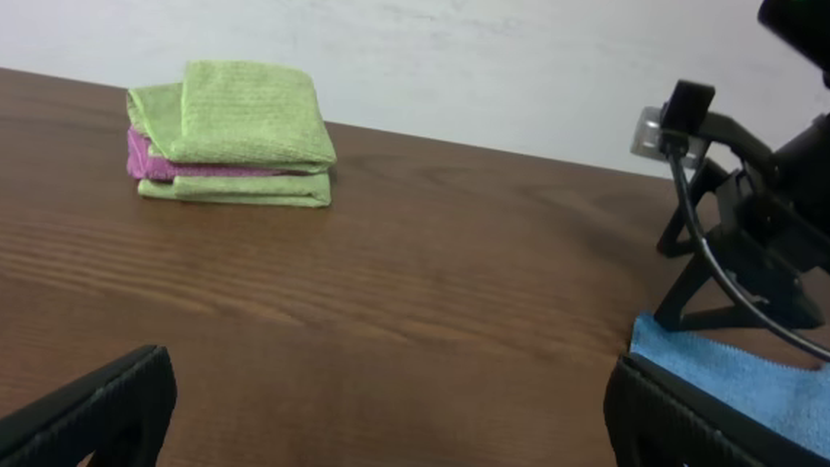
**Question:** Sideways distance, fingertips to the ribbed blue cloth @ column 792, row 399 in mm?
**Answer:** 290 millimetres to the right.

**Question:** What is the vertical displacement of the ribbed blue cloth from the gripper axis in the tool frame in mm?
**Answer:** 199 millimetres down.

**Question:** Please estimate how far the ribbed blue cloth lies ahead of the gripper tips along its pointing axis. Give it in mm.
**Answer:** About 169 millimetres.

